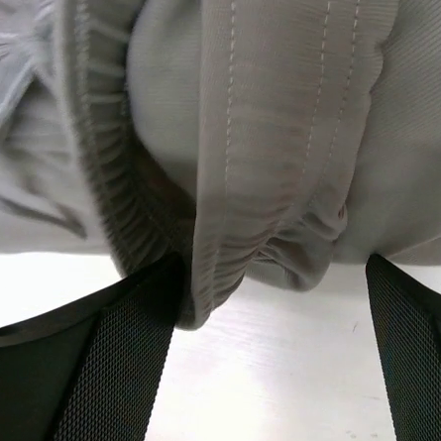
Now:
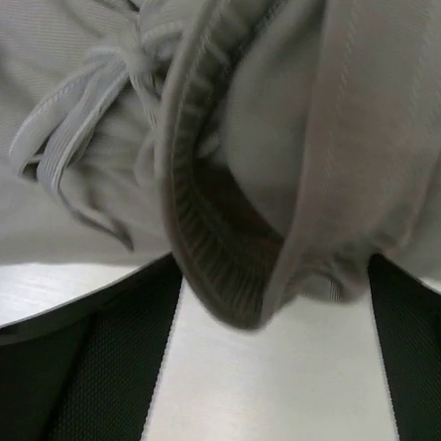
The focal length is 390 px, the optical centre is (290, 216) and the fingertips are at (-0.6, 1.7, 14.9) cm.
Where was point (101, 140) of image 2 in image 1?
[26, 123]
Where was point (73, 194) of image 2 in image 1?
[8, 180]
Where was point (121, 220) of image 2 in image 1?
[69, 206]
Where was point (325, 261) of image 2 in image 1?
[257, 245]
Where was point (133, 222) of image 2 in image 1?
[82, 208]
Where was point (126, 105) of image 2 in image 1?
[45, 88]
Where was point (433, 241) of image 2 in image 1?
[377, 219]
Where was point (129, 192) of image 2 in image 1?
[69, 176]
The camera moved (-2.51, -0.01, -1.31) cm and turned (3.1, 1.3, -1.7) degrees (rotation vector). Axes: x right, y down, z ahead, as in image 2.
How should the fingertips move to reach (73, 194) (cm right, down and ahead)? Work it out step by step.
Same point in image 1: (8, 180)
Lens distortion: small
Corrected for the turn = (8, 180) rotated by (-3.1, -1.3, 1.7) degrees = (-4, 192)
Shift in x = -4 - 73 = -77 px
Pixels from centre = -4 - 290 = -294 px
Depth = (focal length * move right - pixels from centre * move ahead) / shift = (390 * (-2.51) - (-294) * (-1.31)) / (-77) = (-978.9 - 385.14) / (-77) = -1364.04 / (-77) = 17.7 cm
Right of the camera ≈ -10.0 cm
Down from the camera ≈ -1.0 cm
Offset = (right, down, depth) - fingertips = (-10.0, -1.0, 17.7) - (-0.6, 1.7, 14.9) = (-9.4, -2.7, 2.8) cm
Is that point where the fingertips would close? no
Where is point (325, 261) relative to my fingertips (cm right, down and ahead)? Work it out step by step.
Same point in image 1: (257, 245)
Lens distortion: small
Corrected for the turn = (257, 245) rotated by (-3.1, -1.3, 1.7) degrees = (247, 265)
Shift in x = 247 - 325 = -78 px
Pixels from centre = 247 - 290 = -43 px
Depth = (focal length * move right - pixels from centre * move ahead) / shift = (390 * (-2.51) - (-43) * (-1.31)) / (-78) = (-978.9 - 56.33) / (-78) = -1035.23 / (-78) = 13.3 cm
Right of the camera = (x - centre x) * depth / focal length = (325 - 290) * 13.3 / 390 = 1.2 cm
Down from the camera = (y - centre y) * depth / focal length = (261 - 216) * 13.3 / 390 = 1.5 cm
Offset = (right, down, depth) - fingertips = (1.2, 1.5, 13.3) - (-0.6, 1.7, 14.9) = (1.8, -0.2, -1.6) cm
Is that point where the fingertips would close? maybe
